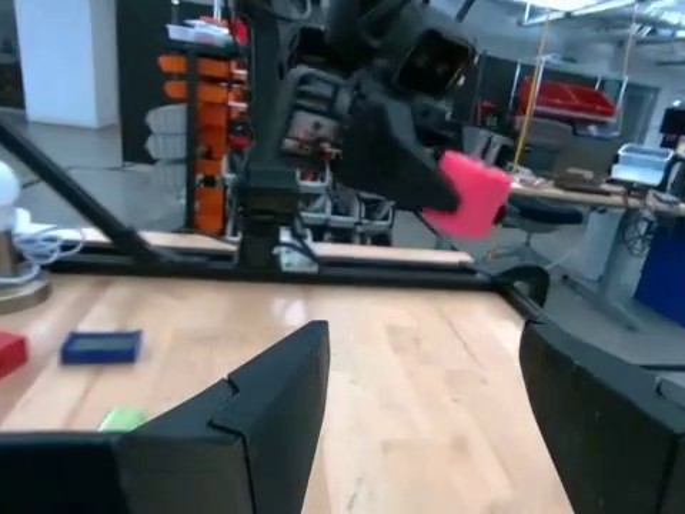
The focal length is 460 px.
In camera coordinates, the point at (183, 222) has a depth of 268.2 cm.
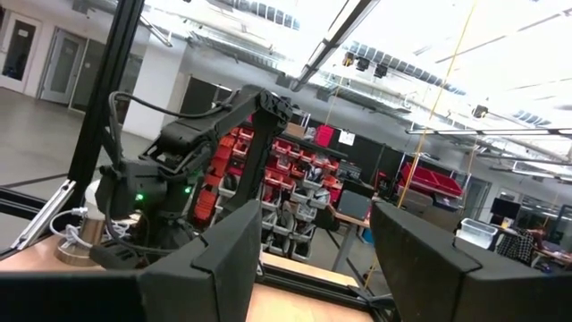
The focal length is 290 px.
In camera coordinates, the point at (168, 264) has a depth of 6.0 cm.
